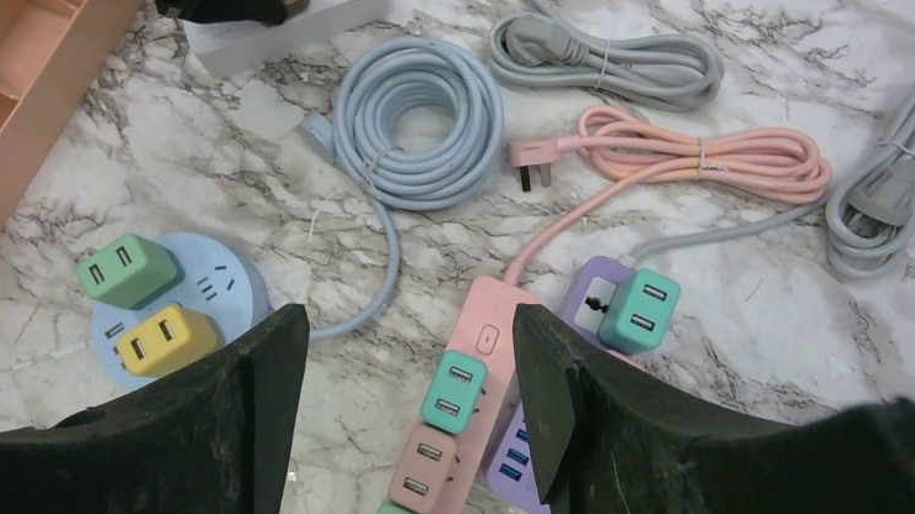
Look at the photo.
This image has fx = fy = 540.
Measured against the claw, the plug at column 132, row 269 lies left.
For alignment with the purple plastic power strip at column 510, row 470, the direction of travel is right.
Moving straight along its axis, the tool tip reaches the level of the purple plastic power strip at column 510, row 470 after 0.7 in.
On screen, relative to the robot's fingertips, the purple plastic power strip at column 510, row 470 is lower.
